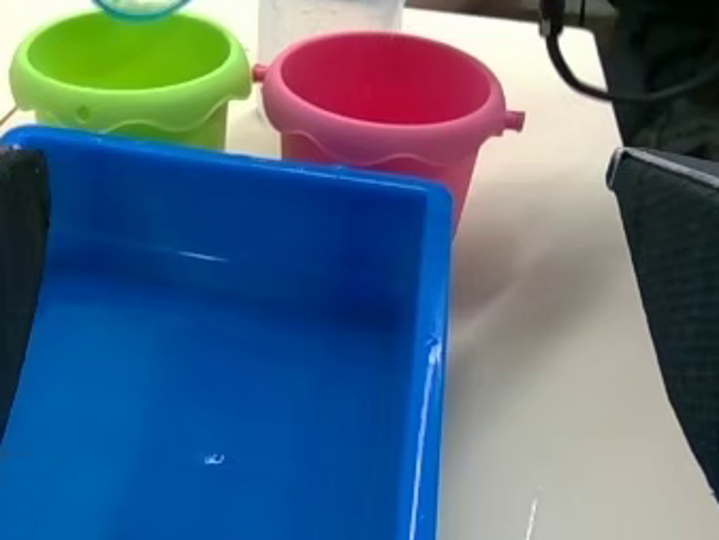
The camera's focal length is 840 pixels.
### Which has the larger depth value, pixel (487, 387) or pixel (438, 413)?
pixel (487, 387)

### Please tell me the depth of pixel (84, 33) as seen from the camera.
41.4cm

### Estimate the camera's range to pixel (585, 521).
31.3cm

